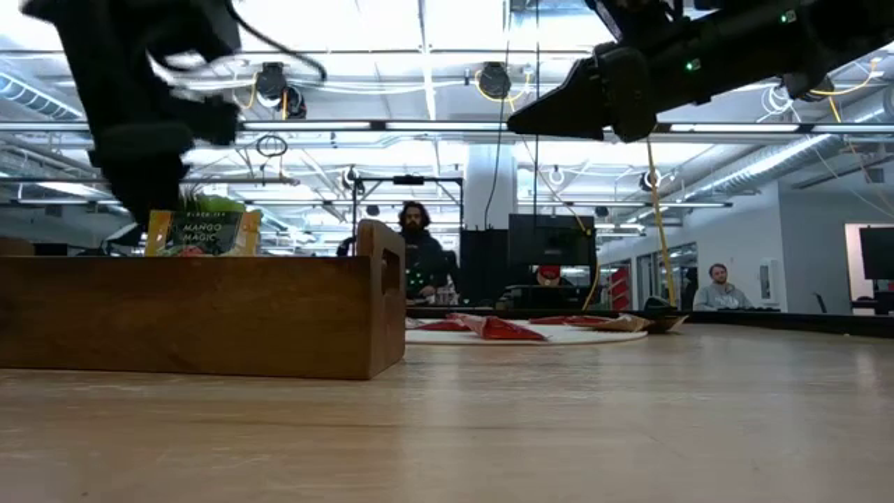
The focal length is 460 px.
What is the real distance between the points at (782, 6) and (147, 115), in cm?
46.8
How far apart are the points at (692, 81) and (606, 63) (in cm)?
9.4
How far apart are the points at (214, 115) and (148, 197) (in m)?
0.092
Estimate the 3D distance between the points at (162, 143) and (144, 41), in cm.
10.8
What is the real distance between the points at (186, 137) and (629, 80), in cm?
30.0
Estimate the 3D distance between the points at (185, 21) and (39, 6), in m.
0.118
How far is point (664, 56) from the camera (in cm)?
31.6
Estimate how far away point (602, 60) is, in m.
0.267
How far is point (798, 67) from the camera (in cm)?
30.8
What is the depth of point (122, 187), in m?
0.343
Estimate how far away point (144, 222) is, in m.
0.360
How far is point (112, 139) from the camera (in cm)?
30.0
